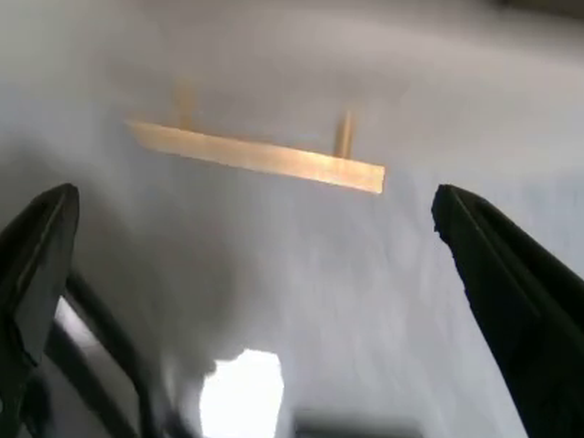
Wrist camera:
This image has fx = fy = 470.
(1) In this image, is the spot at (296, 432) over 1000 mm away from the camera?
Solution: No
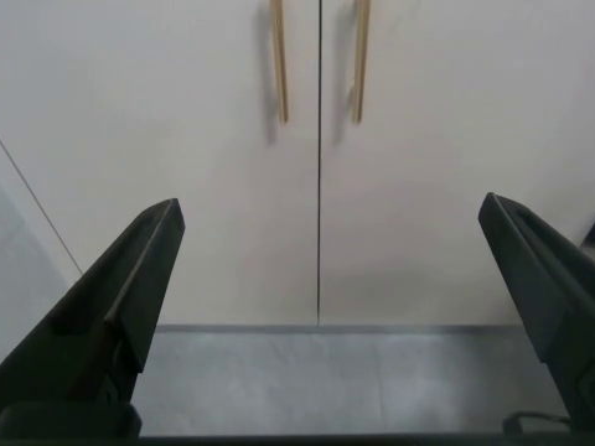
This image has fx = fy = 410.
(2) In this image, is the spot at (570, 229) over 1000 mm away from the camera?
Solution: No
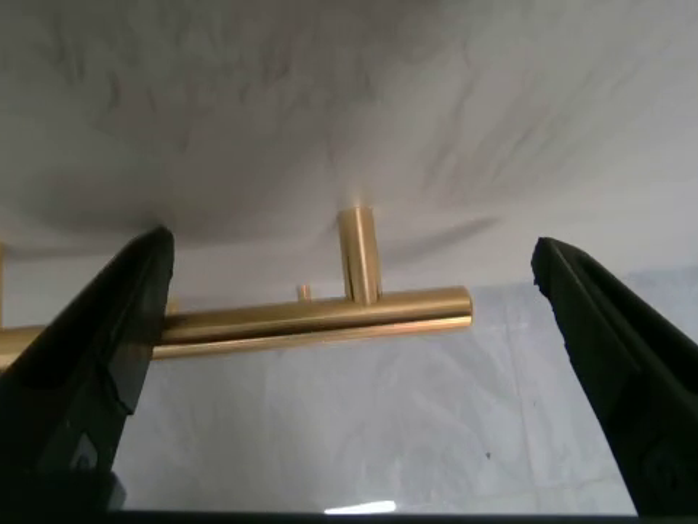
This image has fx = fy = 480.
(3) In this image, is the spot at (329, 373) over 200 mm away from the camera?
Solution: Yes
